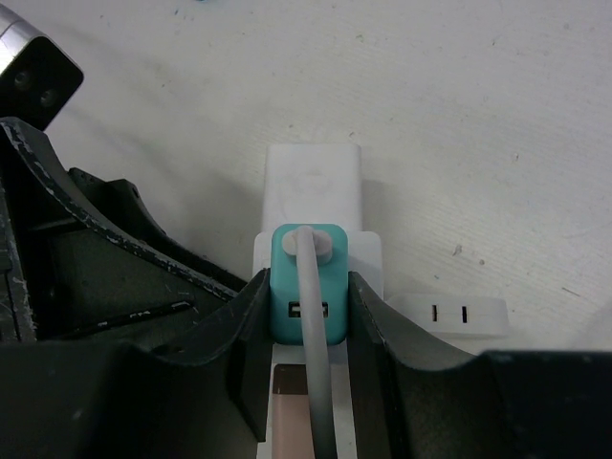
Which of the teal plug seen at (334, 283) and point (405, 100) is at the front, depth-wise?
teal plug seen at (334, 283)
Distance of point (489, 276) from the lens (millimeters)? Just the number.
218
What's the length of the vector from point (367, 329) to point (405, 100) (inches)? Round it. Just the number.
8
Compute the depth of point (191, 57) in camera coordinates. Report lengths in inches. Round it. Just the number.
12
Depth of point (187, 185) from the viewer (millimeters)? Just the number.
281
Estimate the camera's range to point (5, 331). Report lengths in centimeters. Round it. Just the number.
12
